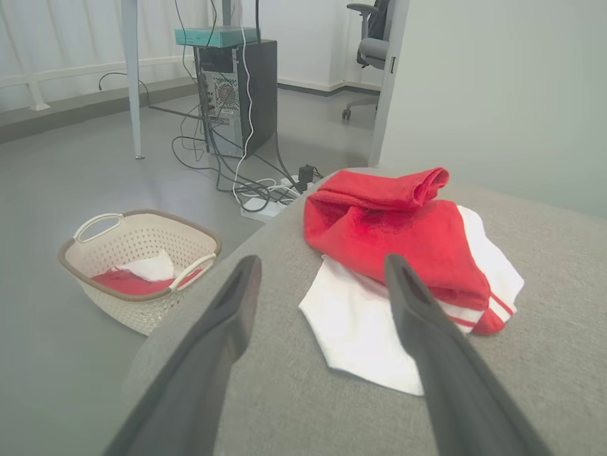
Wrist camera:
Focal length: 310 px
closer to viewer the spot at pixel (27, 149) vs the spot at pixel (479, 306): spot at pixel (479, 306)
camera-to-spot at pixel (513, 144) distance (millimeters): 668
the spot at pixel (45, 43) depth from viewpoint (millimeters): 1536
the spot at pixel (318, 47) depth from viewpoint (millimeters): 2578
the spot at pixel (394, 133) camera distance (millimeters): 805
